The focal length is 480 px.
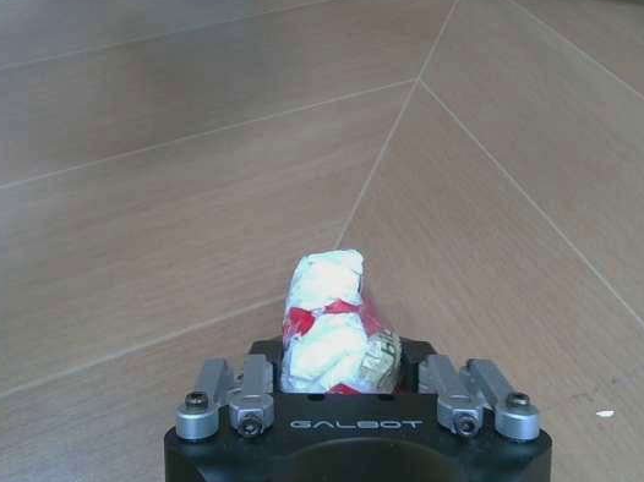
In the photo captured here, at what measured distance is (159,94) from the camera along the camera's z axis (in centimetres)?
35.2

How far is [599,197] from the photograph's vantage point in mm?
292

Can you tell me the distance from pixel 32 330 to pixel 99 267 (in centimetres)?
4.5

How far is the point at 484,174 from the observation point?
30.3 cm

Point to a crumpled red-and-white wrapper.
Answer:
[333,326]

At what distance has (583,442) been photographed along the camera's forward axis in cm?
20.5

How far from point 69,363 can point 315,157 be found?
184 millimetres

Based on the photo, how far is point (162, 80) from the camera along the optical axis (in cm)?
36.3

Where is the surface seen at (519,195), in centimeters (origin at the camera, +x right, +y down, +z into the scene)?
(12.0, -2.8, 29.2)

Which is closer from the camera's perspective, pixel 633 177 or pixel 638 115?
pixel 633 177

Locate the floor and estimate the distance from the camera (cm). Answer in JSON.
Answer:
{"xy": [152, 179], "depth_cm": 29.9}

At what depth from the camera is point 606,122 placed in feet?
1.09

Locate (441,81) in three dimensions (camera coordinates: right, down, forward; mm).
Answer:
(90, -121, 363)

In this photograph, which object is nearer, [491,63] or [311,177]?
[311,177]

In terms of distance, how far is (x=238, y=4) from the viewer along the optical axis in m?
0.43

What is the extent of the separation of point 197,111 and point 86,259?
0.14m

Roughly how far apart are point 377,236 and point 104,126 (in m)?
0.21

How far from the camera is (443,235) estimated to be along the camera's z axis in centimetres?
27.3

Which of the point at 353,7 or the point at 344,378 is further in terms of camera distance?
the point at 353,7
